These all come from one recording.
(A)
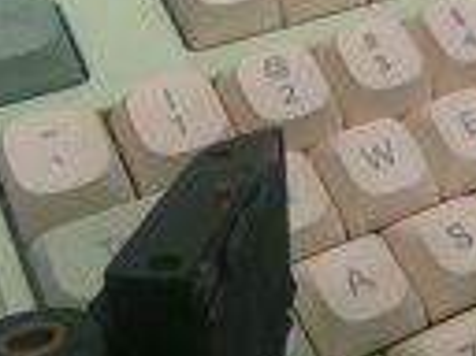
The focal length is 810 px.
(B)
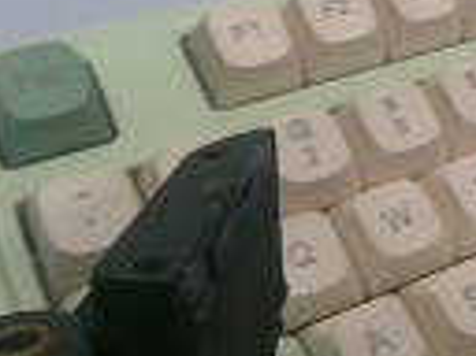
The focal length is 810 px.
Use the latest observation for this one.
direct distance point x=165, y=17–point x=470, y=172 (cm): 6.9
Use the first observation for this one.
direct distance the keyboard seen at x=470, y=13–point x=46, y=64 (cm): 7.6
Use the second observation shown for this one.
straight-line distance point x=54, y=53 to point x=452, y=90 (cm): 7.2
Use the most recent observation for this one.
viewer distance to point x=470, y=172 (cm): 14.5
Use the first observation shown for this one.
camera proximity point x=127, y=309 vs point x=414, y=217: point x=127, y=309
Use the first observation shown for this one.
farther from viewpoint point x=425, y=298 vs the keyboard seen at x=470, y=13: keyboard seen at x=470, y=13
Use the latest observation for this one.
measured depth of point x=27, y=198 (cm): 14.5
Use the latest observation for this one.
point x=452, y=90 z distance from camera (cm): 15.2
